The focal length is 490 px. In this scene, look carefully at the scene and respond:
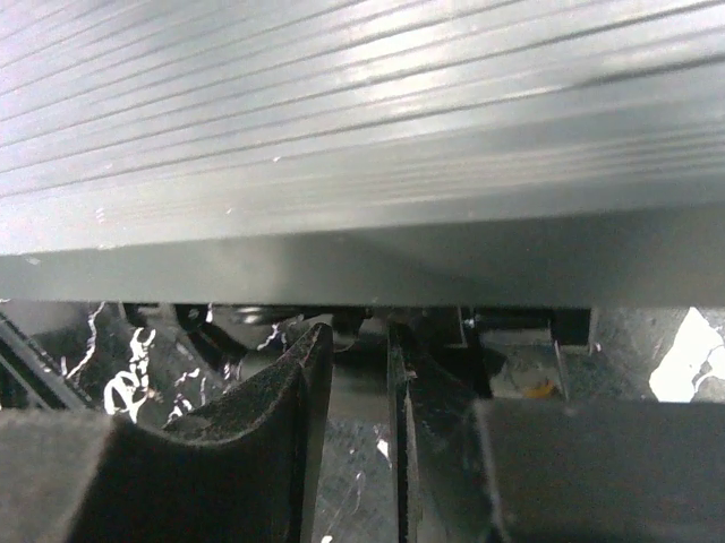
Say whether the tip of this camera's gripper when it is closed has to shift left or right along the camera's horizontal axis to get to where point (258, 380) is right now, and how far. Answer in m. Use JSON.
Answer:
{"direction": "left", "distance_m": 0.019}

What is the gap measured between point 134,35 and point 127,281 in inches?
1.64

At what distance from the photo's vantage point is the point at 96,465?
0.04 m

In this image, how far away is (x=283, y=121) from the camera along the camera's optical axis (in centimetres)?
6.6

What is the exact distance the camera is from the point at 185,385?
0.23 metres

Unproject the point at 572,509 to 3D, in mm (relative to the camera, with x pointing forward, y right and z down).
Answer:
(29, 13, 15)

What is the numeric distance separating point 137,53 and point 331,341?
0.09m

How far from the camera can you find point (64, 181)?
9.2 cm

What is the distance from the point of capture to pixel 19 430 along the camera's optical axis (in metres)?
0.03

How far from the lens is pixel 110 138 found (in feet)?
0.28

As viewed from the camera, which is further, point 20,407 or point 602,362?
point 20,407

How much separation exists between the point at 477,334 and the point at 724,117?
0.07 metres

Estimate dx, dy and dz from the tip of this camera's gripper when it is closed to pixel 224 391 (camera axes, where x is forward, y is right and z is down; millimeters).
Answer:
(71, -59, 35)

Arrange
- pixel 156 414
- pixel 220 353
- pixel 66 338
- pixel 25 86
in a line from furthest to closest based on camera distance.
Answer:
pixel 66 338 > pixel 156 414 > pixel 220 353 > pixel 25 86

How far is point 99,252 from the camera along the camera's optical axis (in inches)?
3.47

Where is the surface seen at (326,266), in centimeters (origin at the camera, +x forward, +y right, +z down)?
(6.8, -0.5, -0.1)

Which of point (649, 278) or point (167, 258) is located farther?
point (167, 258)

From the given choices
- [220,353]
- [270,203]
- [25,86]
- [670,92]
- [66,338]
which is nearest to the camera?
[670,92]

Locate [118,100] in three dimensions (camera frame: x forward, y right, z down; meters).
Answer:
(0.082, -0.040, -0.028)

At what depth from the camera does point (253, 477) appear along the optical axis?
2.63 inches

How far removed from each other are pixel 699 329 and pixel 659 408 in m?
0.12

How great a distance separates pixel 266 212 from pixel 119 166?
0.108 feet

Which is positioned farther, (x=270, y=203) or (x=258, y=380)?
(x=258, y=380)

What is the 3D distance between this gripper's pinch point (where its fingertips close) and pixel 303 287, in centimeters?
7.8

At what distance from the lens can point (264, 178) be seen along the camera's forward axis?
0.07 m

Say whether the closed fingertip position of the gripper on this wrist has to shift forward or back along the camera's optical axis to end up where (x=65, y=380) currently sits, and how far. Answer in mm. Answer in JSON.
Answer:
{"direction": "forward", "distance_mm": 138}
